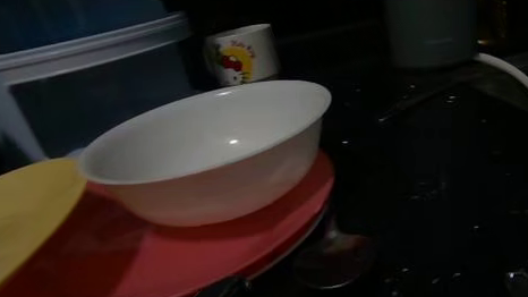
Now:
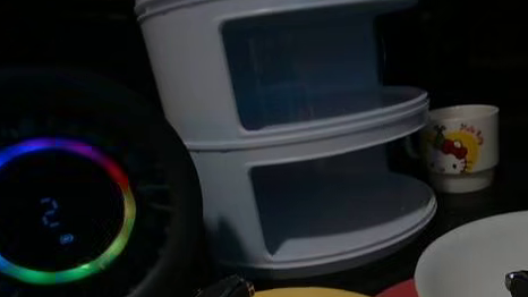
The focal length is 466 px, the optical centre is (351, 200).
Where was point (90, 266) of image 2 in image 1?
out of view
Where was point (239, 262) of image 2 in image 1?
hidden
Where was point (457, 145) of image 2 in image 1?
[232, 60]
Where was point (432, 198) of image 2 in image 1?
hidden
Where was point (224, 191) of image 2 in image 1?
out of view
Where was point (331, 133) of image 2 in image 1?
[73, 52]
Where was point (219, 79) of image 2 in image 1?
out of view
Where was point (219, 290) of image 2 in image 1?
on the gripper
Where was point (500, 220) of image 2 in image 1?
[182, 103]
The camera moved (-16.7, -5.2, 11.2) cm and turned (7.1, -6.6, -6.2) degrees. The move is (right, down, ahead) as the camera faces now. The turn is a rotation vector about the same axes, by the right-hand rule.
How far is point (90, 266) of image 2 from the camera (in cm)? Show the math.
In image 1: out of view, so can't triangulate
Depth: about 24.0 cm
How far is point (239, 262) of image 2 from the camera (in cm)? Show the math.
In image 1: hidden, so can't triangulate
Depth: about 36.5 cm
